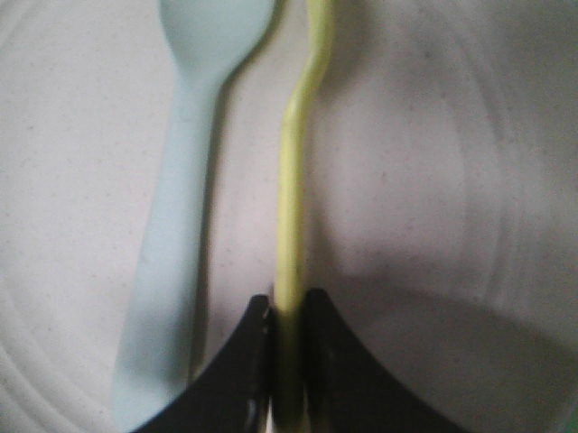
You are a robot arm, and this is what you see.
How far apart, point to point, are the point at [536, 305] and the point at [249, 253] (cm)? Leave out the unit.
7.6
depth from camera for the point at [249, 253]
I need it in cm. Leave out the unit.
12.2
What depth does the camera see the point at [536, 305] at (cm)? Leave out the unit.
11.5
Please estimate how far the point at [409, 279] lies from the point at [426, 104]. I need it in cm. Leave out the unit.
4.7
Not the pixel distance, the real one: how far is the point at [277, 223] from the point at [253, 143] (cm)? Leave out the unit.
2.4
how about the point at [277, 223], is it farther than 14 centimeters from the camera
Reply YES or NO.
NO
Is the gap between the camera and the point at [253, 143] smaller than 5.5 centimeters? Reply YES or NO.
NO
